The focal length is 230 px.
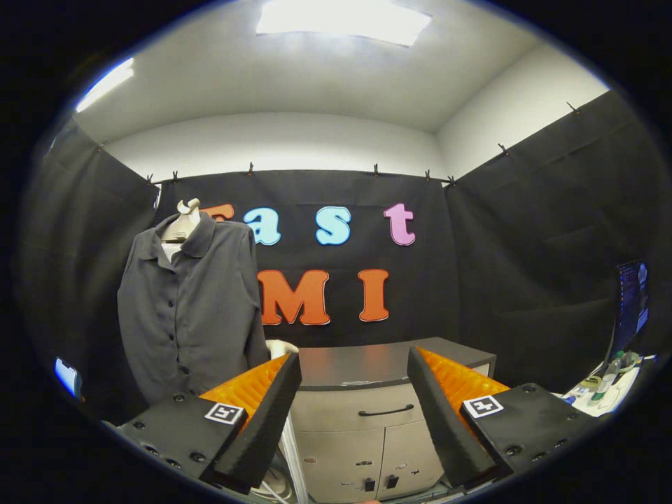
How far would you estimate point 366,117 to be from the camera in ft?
7.324

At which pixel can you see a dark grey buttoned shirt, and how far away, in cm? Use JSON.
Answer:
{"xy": [187, 309], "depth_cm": 49.4}

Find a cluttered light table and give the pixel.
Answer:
(605, 393)

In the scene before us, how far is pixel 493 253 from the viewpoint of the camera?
1141 millimetres

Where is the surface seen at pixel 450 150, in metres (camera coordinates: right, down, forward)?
(1.211, -1.281, 2.039)

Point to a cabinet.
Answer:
(360,447)

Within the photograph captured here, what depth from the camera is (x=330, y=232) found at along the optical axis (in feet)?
4.636

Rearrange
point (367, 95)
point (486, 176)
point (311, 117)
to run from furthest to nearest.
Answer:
point (311, 117) → point (367, 95) → point (486, 176)

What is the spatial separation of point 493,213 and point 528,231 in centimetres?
29.3

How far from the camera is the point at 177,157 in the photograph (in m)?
1.746

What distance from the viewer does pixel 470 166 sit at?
1758 millimetres

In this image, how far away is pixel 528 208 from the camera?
878 millimetres

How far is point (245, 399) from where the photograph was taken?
0.081 meters

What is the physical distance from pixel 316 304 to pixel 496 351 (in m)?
1.143

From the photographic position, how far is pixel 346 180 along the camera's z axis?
1525mm

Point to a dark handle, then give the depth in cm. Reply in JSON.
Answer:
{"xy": [385, 411], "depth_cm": 38.4}

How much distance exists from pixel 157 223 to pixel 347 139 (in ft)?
6.367

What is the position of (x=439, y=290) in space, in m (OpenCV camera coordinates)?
(0.683, 0.288, 1.395)

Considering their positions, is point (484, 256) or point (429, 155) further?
point (429, 155)

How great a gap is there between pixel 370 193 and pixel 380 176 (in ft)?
0.661

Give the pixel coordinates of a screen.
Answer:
[632,305]

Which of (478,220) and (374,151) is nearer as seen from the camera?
(478,220)
